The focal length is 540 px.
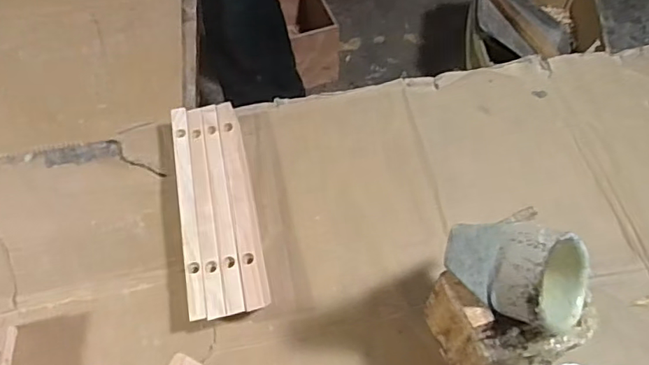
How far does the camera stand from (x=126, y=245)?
669 millimetres

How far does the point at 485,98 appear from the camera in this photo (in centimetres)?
78.1

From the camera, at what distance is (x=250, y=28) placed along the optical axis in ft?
3.929

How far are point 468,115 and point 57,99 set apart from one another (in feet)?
2.178

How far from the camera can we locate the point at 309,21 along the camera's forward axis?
6.382 feet

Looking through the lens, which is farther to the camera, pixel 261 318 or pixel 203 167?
pixel 203 167

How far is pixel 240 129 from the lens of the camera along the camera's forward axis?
29.44 inches

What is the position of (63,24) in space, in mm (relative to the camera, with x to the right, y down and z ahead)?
(-484, -294, 1009)

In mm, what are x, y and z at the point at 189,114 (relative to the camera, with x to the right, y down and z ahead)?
(-179, -90, 722)

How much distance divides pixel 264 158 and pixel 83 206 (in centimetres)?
23.7

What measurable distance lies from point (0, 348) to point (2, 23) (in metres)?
0.687

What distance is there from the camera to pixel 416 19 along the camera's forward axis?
2000 millimetres

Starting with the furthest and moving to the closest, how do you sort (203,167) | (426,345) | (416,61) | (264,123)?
(416,61), (264,123), (203,167), (426,345)

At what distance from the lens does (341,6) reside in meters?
2.112

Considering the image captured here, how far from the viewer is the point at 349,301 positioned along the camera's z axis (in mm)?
625

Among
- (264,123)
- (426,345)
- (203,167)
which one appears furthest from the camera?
(264,123)

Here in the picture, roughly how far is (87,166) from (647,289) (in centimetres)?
70.5

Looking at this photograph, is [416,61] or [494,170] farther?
[416,61]

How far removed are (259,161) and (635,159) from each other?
19.82 inches

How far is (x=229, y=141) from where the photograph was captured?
0.701m

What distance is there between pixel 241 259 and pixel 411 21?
1.604m

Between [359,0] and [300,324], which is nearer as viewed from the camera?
[300,324]

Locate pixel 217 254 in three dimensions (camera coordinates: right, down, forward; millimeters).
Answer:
(-121, 81, 612)
